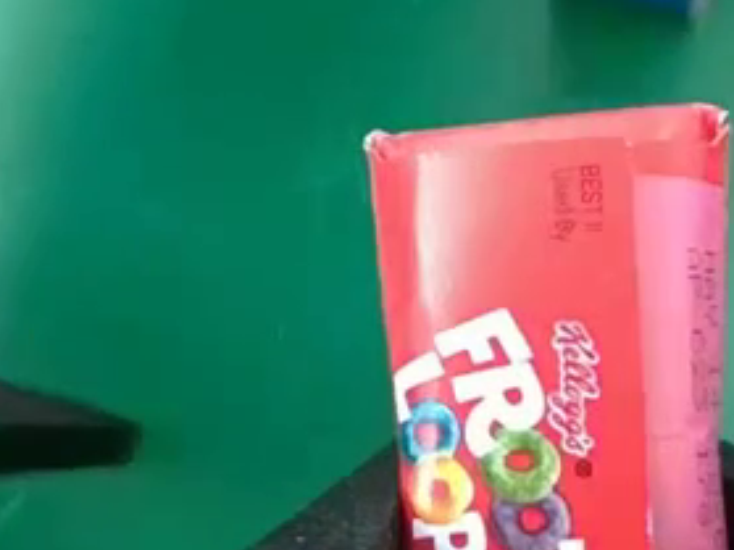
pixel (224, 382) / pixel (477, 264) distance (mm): 157
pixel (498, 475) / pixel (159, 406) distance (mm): 168
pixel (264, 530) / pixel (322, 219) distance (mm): 82
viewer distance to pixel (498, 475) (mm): 78
